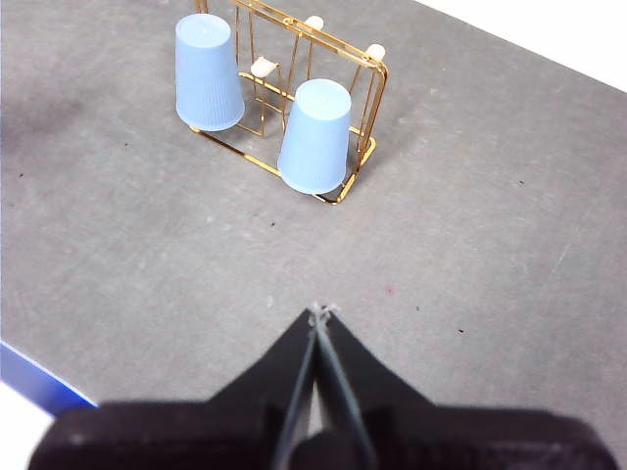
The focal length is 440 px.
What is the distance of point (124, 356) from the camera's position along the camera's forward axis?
435 millimetres

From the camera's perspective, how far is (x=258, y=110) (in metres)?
0.610

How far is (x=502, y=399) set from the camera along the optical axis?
464mm

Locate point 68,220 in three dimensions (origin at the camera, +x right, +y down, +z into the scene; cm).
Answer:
(-28.2, -1.4, 49.4)

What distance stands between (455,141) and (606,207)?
22.2cm

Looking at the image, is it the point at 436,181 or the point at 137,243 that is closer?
the point at 137,243

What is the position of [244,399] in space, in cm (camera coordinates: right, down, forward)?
(-1.4, 3.0, 7.9)

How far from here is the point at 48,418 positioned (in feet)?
1.319

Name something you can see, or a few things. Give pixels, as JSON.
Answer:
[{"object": "rack", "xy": [373, 102]}, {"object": "blue strip", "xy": [40, 377]}]

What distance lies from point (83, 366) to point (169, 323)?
8.5 cm

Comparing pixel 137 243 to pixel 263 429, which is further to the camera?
pixel 137 243

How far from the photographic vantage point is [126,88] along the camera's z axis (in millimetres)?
596

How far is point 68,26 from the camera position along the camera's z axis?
63.5cm

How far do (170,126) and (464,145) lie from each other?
0.402m

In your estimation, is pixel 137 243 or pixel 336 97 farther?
pixel 137 243

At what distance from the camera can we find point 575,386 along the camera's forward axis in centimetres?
48.0

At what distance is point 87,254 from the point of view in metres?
0.479

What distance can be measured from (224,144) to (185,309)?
0.735 feet
